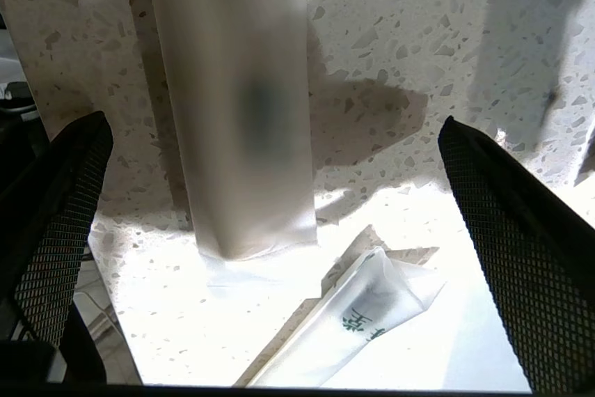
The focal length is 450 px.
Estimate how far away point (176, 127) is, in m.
0.130
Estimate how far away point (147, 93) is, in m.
0.124
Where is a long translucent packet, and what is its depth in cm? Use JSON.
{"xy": [232, 74], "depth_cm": 12.2}
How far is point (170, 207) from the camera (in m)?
0.147
